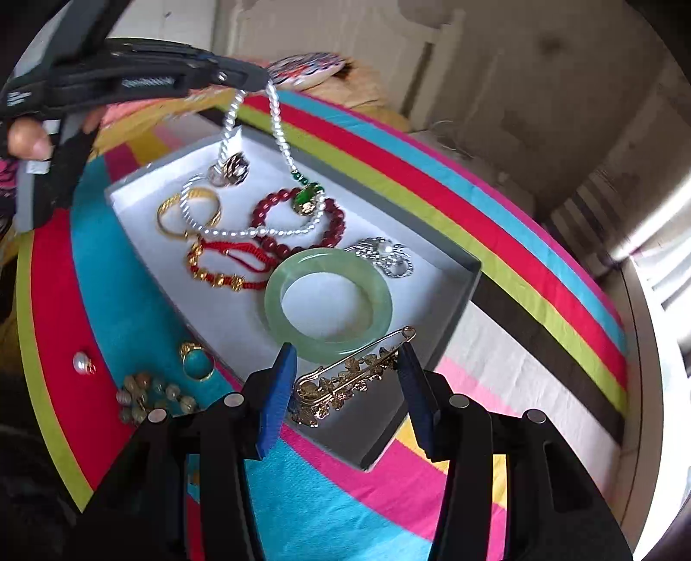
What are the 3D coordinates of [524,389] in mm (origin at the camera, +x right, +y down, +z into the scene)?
(144, 85, 171)

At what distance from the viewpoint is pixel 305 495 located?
0.356ft

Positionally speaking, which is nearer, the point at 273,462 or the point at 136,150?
the point at 273,462

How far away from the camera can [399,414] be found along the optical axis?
12.7 cm

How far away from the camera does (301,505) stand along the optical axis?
0.105 metres

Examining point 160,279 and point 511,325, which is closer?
point 160,279

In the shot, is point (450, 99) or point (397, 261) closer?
point (397, 261)

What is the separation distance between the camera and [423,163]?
34.9 cm

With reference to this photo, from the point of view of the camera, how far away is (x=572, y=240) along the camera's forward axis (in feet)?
1.722

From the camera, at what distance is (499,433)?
6.5 centimetres

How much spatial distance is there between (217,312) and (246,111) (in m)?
0.383

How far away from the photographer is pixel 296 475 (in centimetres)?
11.4

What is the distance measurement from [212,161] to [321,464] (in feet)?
0.978

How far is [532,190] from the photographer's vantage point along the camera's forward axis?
805 mm

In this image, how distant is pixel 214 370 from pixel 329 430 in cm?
7.5

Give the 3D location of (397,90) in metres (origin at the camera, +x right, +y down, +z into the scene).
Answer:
(0.210, -0.810, 0.878)

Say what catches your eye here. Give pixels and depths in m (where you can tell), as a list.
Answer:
- pearl necklace (277, 125)
- jade bangle (380, 302)
- grey jewelry box (469, 276)
- dark red bead bracelet (268, 207)
- gold pin brooch (346, 371): 0.120 m
- silver brooch (389, 255): 0.200 m

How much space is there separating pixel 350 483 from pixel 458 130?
3.508 ft
